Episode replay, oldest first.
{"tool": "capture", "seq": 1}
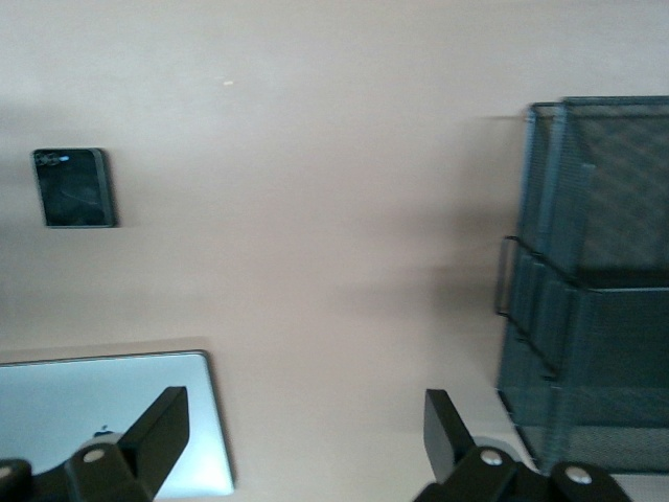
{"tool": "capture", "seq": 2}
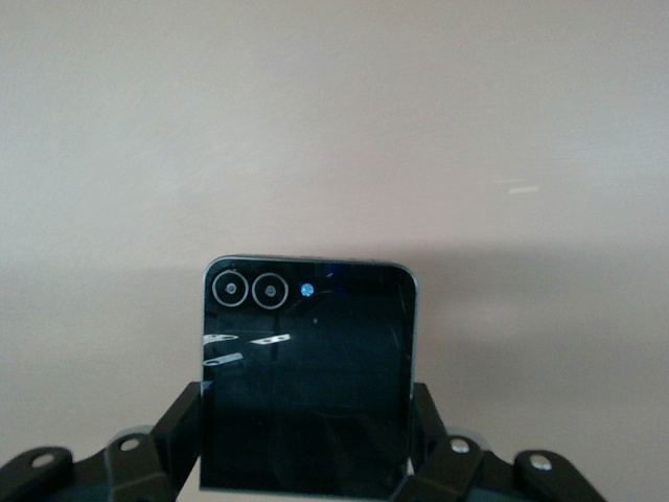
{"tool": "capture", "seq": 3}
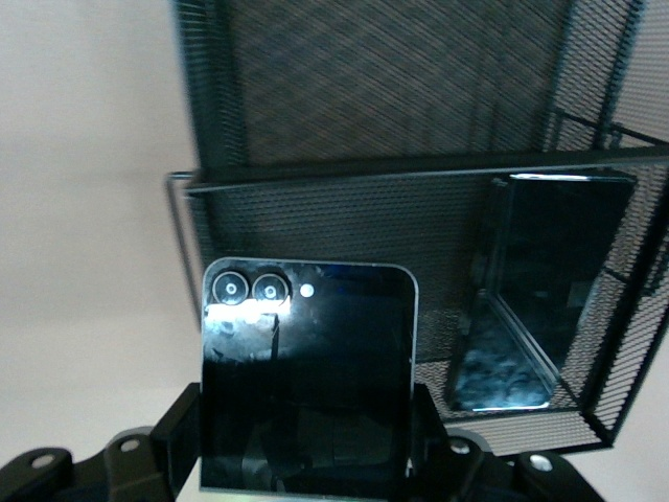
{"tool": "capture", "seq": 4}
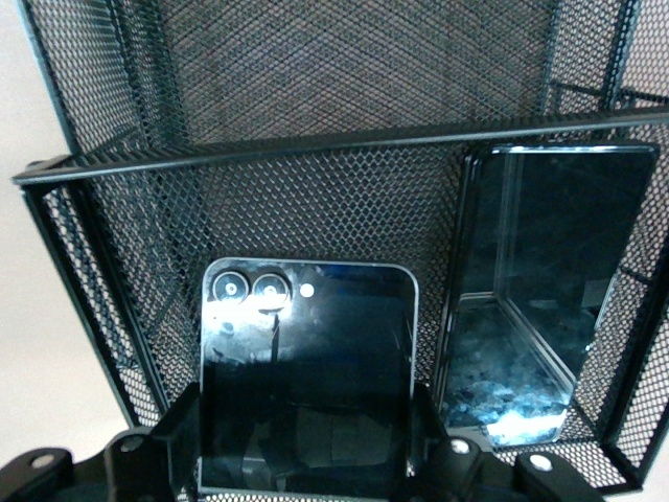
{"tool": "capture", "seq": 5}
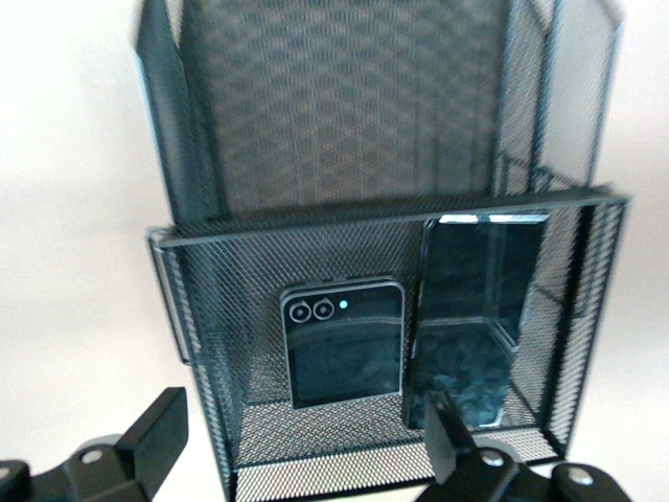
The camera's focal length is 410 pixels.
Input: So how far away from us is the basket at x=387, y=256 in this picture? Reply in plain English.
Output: Estimated at 23.4 centimeters.
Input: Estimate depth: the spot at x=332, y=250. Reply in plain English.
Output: Estimated at 22.8 centimeters.
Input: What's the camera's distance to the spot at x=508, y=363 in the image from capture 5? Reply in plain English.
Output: The depth is 26.5 centimeters.
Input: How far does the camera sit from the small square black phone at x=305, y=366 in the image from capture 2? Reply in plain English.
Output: 14.2 centimeters or so.
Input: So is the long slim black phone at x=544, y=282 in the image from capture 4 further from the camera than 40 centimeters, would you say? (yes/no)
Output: No
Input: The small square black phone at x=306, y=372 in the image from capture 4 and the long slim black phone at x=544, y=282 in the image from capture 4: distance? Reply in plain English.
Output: About 10.3 centimeters.
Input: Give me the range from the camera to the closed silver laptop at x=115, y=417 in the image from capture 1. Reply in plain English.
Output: 50.8 centimeters from the camera.
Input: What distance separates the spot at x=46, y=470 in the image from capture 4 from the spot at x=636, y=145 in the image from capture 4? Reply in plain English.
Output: Estimated: 20.5 centimeters.
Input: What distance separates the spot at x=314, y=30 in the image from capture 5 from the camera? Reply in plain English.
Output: About 29.8 centimeters from the camera.
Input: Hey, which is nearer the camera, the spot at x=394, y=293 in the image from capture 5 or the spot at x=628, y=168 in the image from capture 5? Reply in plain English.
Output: Pretty sure it's the spot at x=394, y=293 in the image from capture 5.
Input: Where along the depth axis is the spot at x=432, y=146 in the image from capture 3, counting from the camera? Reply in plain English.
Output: About 31.5 centimeters.
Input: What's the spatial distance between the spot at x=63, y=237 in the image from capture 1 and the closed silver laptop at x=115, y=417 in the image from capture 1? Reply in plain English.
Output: ~23.5 centimeters
